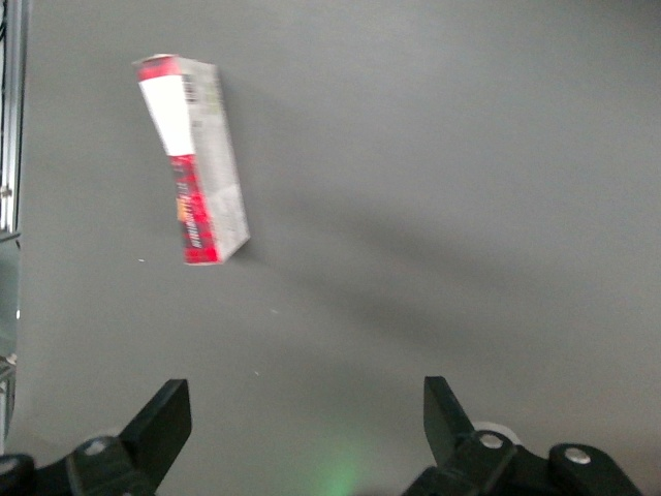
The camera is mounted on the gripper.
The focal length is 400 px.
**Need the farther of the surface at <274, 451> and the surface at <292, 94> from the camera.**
Probably the surface at <274, 451>.

